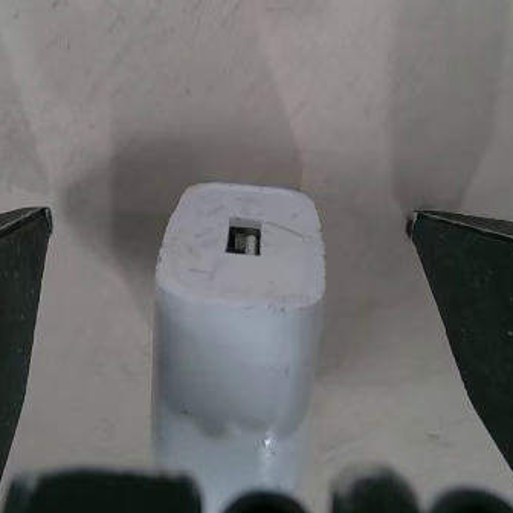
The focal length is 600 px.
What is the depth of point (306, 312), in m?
0.075
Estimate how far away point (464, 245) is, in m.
0.083
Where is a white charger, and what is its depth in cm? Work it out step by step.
Pixel: (241, 303)
Opposite edges: (154, 347), (317, 355)
Size in the image = √((317 − 154)² + (355 − 347)²) = 163 px
Physical size ≈ 2.2 cm
Distance from the camera = focal length × physical size ÷ size in the image = 600 × 2.2 ÷ 163 = 8.1 cm
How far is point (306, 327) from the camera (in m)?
0.076
